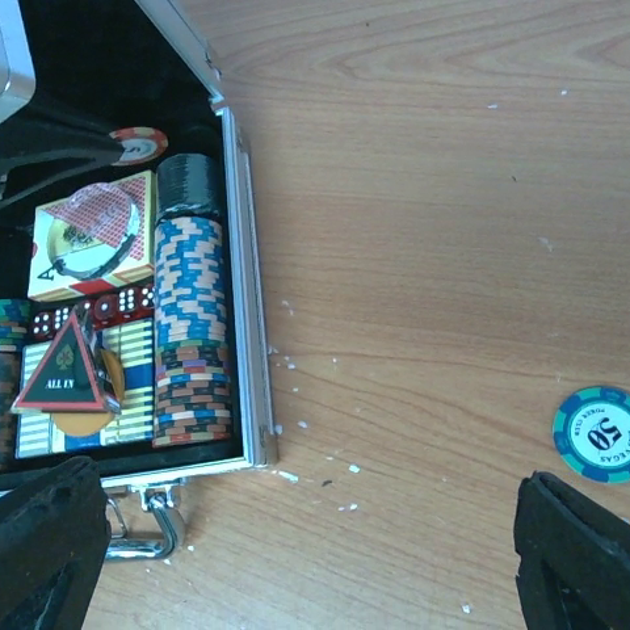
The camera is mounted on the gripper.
From the fingertips, the distance to the orange chip comes to 23.7 centimeters.
